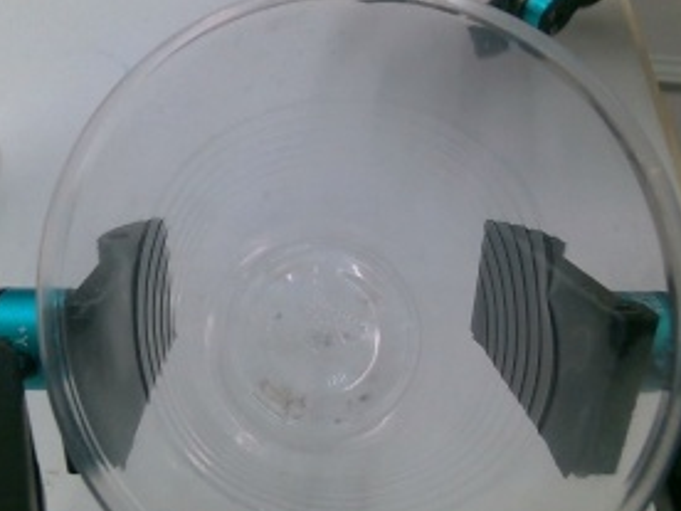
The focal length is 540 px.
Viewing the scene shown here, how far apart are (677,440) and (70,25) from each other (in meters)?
0.405

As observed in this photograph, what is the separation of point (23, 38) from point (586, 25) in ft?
1.199

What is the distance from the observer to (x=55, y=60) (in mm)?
331

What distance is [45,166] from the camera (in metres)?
0.283

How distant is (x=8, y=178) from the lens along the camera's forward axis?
0.916 feet

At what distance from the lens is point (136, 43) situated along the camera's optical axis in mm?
339

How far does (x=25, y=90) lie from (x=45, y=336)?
12.25 inches

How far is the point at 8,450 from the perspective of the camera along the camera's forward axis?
0.053 meters

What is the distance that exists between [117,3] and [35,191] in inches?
6.65

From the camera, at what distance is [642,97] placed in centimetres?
30.9

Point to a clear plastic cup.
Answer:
(371, 290)

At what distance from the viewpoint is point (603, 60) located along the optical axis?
325 mm

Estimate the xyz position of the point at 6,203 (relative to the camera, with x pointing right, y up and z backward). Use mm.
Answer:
(-181, 28, -270)

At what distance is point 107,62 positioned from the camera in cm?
32.9

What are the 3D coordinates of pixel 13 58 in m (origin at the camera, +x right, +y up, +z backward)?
(-0.219, 0.133, -0.333)
